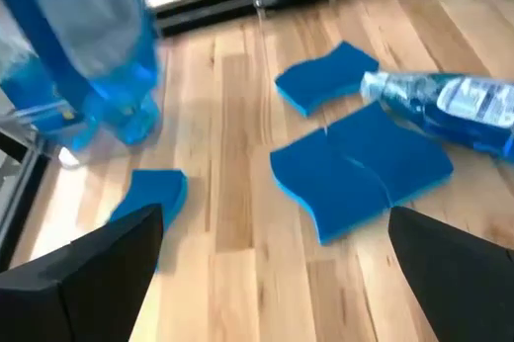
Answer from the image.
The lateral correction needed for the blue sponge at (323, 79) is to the right.
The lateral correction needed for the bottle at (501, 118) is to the right.
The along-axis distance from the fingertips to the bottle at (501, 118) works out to 0.161 metres.
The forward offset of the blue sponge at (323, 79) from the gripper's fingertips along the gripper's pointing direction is 0.285 metres.
